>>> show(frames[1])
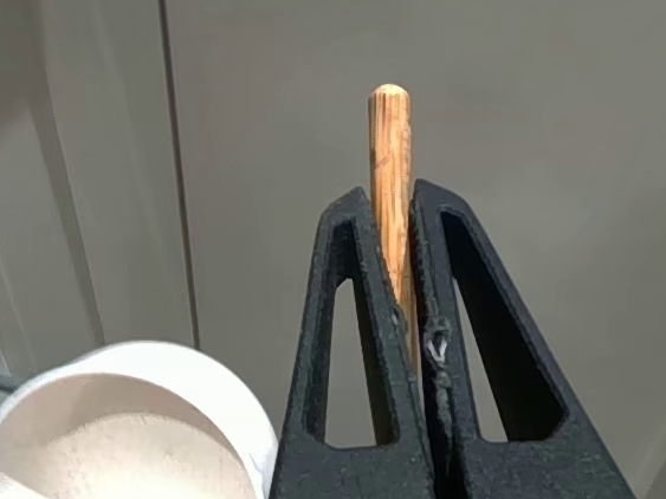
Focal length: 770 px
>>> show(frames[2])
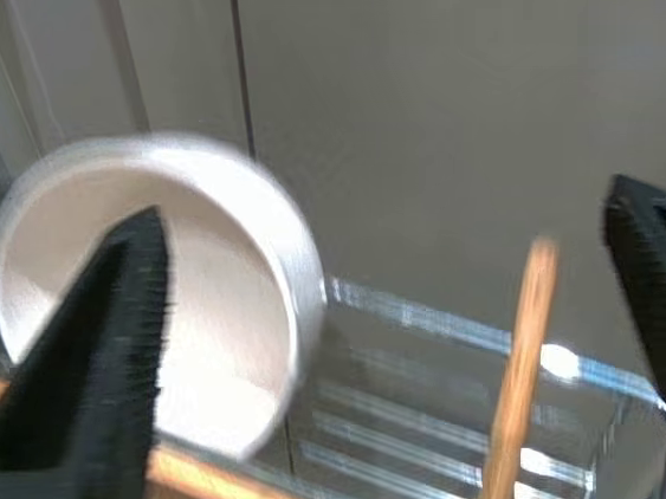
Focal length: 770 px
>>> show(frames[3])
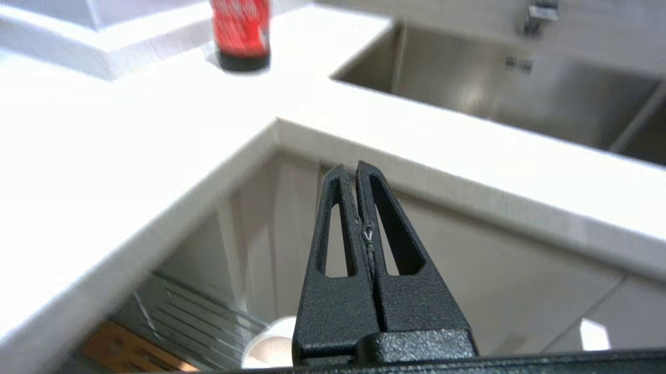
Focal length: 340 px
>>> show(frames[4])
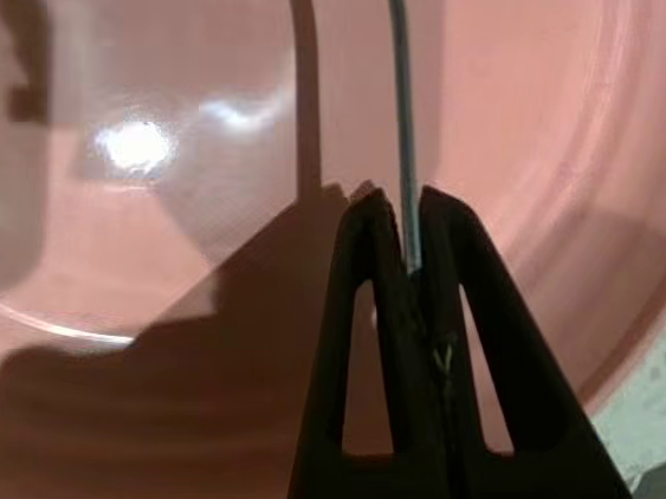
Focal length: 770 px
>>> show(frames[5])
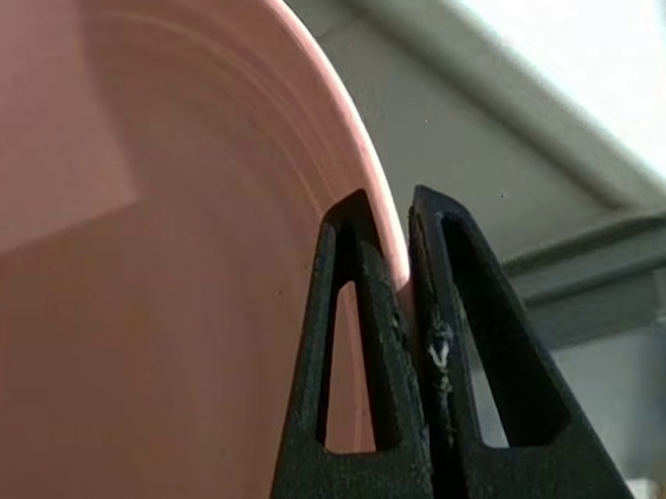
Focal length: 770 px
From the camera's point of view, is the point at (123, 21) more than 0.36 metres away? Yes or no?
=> No
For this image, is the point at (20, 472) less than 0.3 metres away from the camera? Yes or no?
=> Yes
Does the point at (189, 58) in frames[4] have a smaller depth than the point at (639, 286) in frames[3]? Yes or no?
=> Yes
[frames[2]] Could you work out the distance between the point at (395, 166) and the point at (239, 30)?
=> About 0.100 metres
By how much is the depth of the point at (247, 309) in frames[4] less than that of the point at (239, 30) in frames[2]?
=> 0.239 metres
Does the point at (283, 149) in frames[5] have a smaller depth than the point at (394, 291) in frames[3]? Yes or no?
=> No
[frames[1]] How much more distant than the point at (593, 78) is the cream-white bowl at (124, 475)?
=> About 0.056 metres
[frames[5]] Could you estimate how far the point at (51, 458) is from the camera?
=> About 0.196 metres
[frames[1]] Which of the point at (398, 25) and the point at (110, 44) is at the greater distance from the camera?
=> The point at (110, 44)
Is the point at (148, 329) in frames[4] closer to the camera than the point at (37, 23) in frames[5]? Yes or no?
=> Yes
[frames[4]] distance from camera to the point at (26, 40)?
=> About 0.121 metres
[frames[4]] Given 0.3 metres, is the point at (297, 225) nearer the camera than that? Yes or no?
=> Yes
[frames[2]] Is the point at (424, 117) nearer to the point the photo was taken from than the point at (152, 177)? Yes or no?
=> No
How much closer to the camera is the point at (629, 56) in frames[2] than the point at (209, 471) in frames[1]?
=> 0.055 metres
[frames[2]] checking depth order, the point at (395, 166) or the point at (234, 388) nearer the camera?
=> The point at (234, 388)
